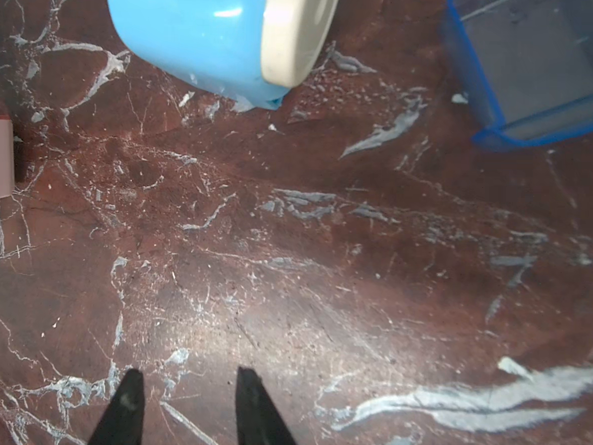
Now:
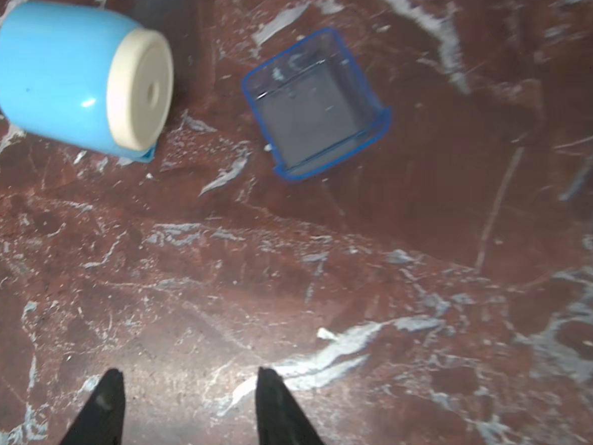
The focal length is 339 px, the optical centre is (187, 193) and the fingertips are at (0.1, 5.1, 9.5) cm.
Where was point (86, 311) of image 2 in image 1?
[181, 277]
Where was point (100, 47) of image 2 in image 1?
out of view
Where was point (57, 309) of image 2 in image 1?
[148, 270]
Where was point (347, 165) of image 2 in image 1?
out of view
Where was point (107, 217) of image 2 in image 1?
[214, 174]
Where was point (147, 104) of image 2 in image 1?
[312, 18]
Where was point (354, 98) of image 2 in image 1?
out of view
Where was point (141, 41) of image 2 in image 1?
out of view
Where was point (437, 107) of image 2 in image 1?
out of view
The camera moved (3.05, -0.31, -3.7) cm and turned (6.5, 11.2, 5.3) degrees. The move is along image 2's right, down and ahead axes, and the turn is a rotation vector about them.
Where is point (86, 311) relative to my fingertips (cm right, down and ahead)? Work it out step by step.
In image 1: (181, 277)
Lens distortion: small
Without the rotation = (181, 277) rotated by (-6.5, -11.2, -5.3) degrees = (122, 325)
Parallax in x = 122 - 86 = 36 px
Pixels from centre = 122 - 187 = -65 px
Depth = (focal length × move right - pixels from centre × move ahead) / parallax = (339 × 3.05 - (-65) × (-3.7)) / 36 = (1033.95 - 240.5) / 36 = 793.45 / 36 = 22.0 cm
Right of the camera ≈ -6.5 cm
Down from the camera ≈ 7.1 cm
From the fingertips = (right, down, depth) - fingertips = (-6.5, 7.1, 22.0) - (0.1, 5.1, 9.5) = (-6.6, 2.0, 12.5) cm
Between the fingers? no
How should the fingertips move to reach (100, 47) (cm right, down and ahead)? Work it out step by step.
In image 1: out of view, so can't triangulate
Depth by eye ≈ 13.2 cm
Right of the camera ≈ -3.4 cm
Down from the camera ≈ -5.3 cm
From the fingertips = (right, down, depth) - fingertips = (-3.4, -5.3, 13.2) - (0.1, 5.1, 9.5) = (-3.5, -10.4, 3.7) cm
Between the fingers? no
